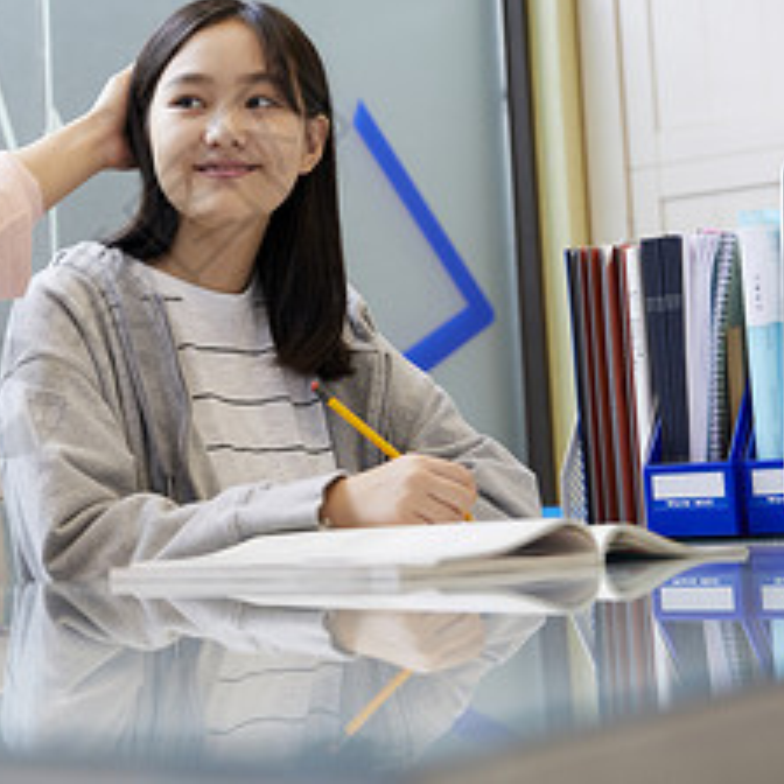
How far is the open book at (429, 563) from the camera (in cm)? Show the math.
Endpoints: (107, 583), (744, 547)
True span ≈ 29.9 cm
Span in the image = sqrt((744 - 107)^2 + (583 - 547)^2) = 638 px
Focal length ≈ 1670 px
Distance from the camera = focal length * true span / span in the image = 1670 * 29.9 / 638 = 78.3 cm
